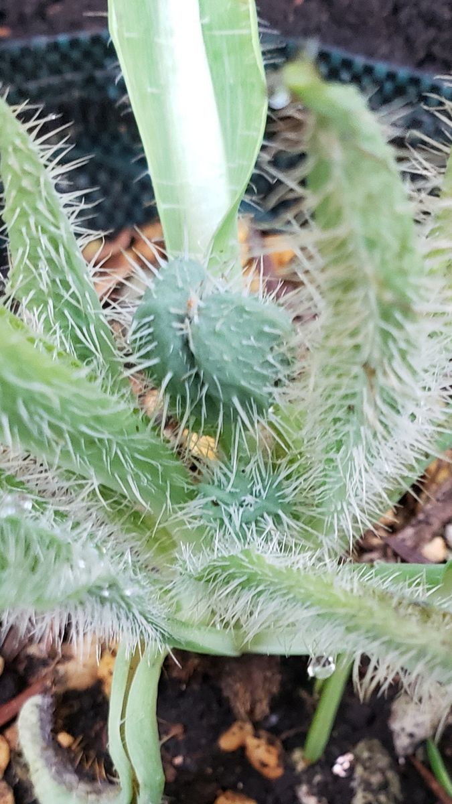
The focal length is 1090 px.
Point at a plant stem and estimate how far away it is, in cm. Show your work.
Location: (327, 711)
Edge pixels: (308, 762), (345, 659)
Size in pixels = sqrt((345 - 308)**2 + (762 - 659)**2) = 109 px
Real size ~ 2.1 cm
Distance = focal length * real size / size in pixels = 1090 * 2.1 / 109 = 21.0 cm
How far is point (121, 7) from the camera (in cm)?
19.8
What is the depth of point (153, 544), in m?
0.201
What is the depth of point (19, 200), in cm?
17.7
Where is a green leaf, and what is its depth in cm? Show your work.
Location: (363, 319)
Edge pixels: (347, 86), (371, 520)
Size in pixels = sqrt((371 - 347)**2 + (520 - 86)**2) = 435 px
Real size ~ 5.8 cm
Distance = focal length * real size / size in pixels = 1090 * 5.8 / 435 = 14.5 cm
